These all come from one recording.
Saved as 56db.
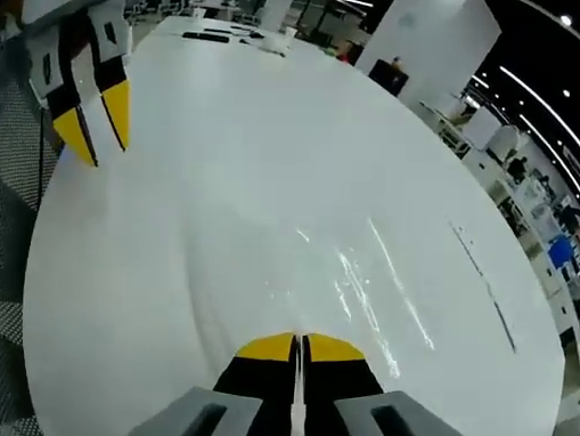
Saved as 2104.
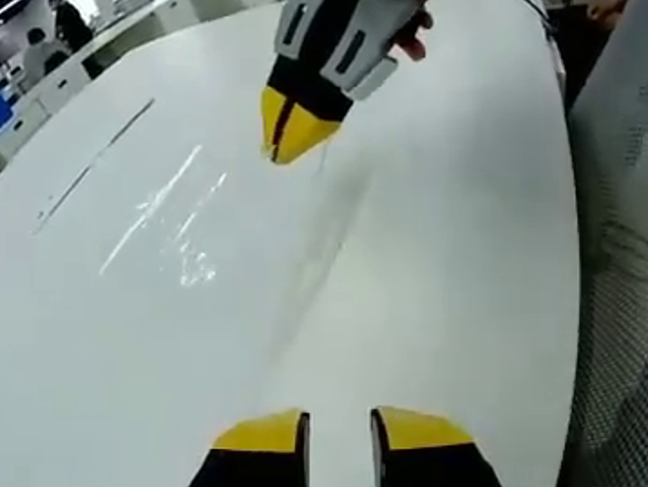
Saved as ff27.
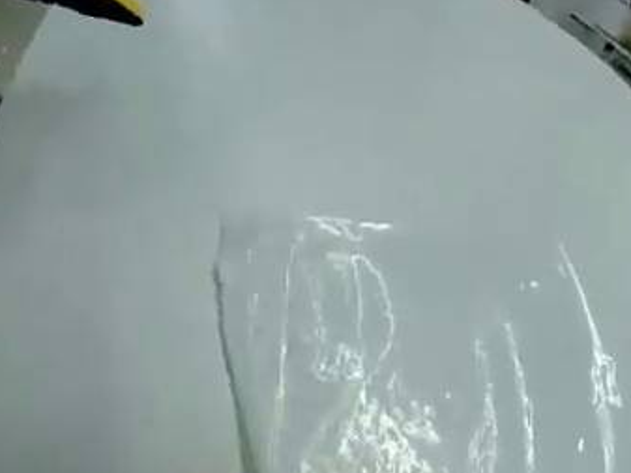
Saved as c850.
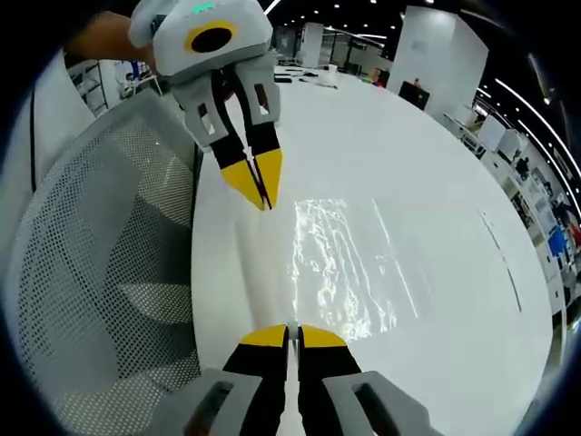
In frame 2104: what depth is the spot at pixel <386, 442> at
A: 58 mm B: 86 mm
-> B
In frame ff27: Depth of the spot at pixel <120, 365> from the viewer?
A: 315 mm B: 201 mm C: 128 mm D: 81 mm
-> C
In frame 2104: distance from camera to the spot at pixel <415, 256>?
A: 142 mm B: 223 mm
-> B
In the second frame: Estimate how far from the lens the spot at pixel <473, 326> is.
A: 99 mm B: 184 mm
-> B
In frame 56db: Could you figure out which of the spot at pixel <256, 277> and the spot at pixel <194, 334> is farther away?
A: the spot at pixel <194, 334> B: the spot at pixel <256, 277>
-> B
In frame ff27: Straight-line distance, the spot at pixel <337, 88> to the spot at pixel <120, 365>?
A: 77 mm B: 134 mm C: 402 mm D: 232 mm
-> D
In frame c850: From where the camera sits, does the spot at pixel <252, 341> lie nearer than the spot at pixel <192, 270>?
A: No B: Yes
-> B
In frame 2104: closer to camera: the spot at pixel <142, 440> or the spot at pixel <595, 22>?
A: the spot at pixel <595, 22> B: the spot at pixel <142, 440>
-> B
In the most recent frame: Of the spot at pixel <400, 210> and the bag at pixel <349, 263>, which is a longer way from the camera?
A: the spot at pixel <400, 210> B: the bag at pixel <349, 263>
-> A
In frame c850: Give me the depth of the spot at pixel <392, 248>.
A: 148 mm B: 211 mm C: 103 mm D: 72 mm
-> B
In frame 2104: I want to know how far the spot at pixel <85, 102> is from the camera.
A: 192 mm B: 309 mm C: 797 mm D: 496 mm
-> C
